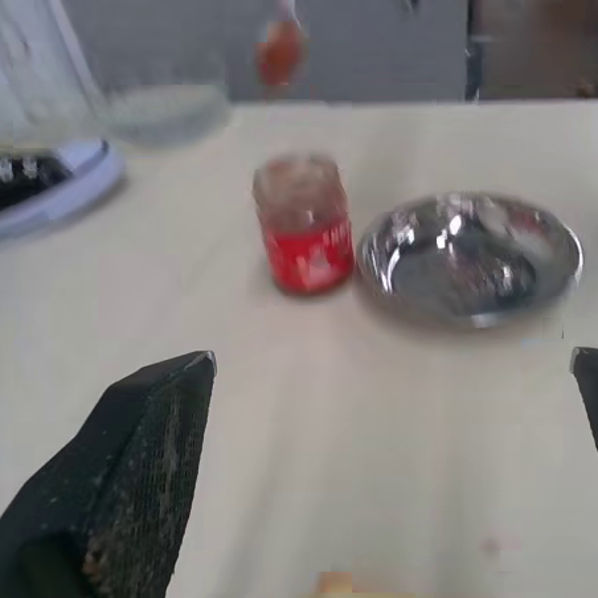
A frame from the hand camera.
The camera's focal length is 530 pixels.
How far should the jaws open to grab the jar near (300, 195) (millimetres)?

57 mm

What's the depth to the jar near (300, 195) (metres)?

0.331 m

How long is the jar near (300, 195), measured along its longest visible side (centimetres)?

9.1 cm

